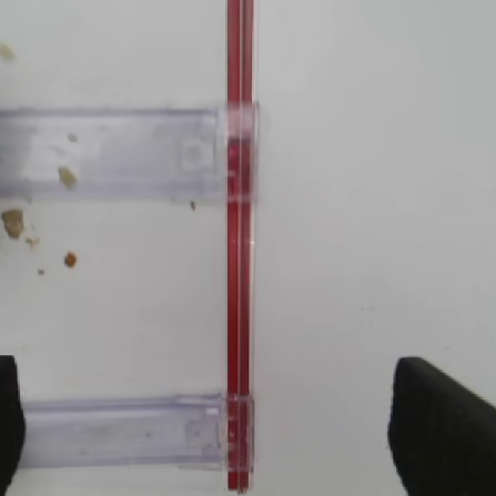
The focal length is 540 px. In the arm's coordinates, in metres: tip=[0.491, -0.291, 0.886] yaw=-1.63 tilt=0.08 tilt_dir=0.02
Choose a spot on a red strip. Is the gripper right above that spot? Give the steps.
Red strip: pixel (238, 221)
Spot straight below the gripper: (206, 243)
Offset right in the image ≈ 0.012 m
Offset up in the image ≈ 0.010 m
Image right, in the arm's axes = (cos(yaw), sin(yaw)) = (cos(-1.63), sin(-1.63)) = (-0.059, -0.998)
Image up, in the arm's axes = (-sin(yaw), cos(yaw)) = (0.998, -0.059)
Move = offset right × image right + offset up × image up = 0.012 × (-0.059, -0.998) + 0.010 × (0.998, -0.059) = (0.009, -0.013) m
Goal = tip + move = (0.491, -0.291) + (0.009, -0.013) = (0.500, -0.304) m
Distance to move = √(0.009² + (-0.013)²) = 0.016 m
Lined up (within 0.02 m)? 0.016 < 0.02, so yes
